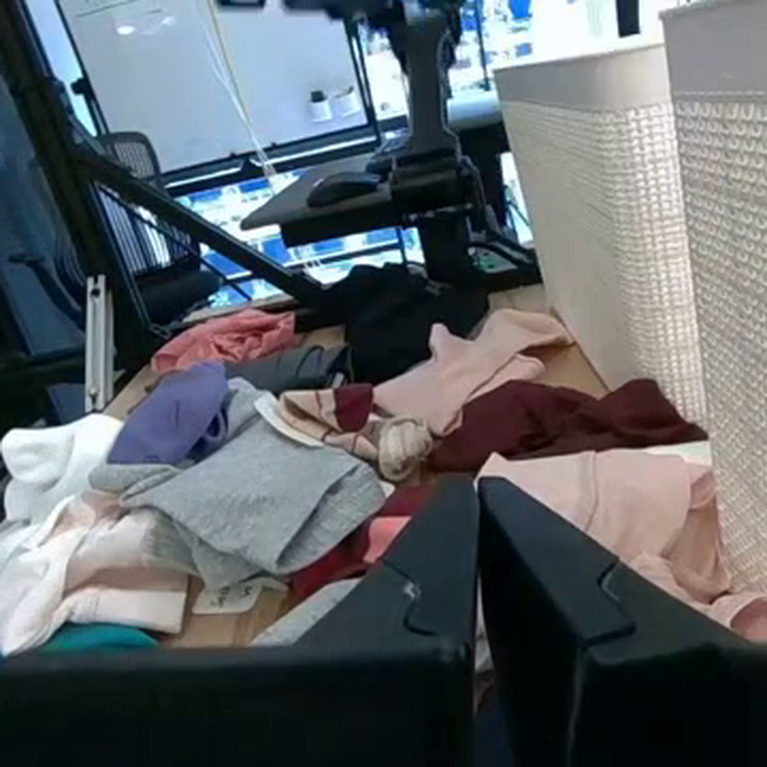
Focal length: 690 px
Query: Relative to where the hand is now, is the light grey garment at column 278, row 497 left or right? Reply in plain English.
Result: Left, judging by the image.
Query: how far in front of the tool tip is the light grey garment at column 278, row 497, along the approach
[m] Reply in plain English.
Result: Around 0.222 m to go.
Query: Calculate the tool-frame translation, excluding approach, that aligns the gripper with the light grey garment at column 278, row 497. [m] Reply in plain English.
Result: It's 0.086 m left and 0.126 m down.
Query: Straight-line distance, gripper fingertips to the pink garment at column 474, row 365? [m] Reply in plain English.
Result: 0.434 m away.
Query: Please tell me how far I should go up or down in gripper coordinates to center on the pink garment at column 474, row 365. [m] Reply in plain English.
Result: It's 0.120 m down in the gripper's frame.
